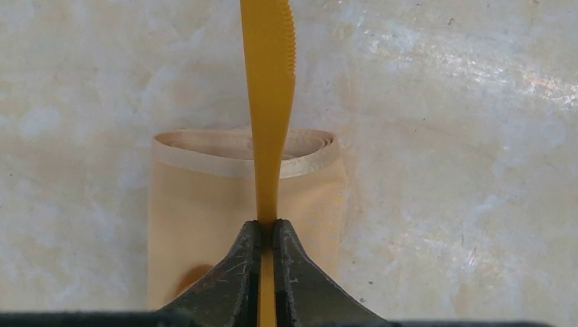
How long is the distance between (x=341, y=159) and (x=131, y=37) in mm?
122

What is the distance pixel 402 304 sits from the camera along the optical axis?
0.700 ft

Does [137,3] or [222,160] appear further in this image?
[137,3]

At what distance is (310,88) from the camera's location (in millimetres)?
209

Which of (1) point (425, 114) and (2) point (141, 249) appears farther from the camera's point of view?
(2) point (141, 249)

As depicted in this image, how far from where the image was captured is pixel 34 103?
0.23 meters

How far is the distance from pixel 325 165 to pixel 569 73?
117 mm

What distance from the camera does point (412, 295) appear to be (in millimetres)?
212

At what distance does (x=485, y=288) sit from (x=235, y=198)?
12.8 centimetres

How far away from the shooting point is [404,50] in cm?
20.3

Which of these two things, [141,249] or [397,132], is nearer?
[397,132]

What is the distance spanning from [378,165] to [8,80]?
0.653 ft

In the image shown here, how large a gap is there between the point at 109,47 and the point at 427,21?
15.7 centimetres

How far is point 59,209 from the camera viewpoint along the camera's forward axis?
0.23m

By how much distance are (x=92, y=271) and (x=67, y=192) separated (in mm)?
45

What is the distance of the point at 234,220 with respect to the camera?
0.20 meters

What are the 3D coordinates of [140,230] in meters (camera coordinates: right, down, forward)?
(-0.078, 0.035, 0.226)

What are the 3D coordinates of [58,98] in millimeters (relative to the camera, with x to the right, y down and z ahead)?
(-121, -34, 225)

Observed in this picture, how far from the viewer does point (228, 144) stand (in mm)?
216

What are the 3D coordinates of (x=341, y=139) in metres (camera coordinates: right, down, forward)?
(0.025, -0.011, 0.210)

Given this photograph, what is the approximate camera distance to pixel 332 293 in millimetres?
87
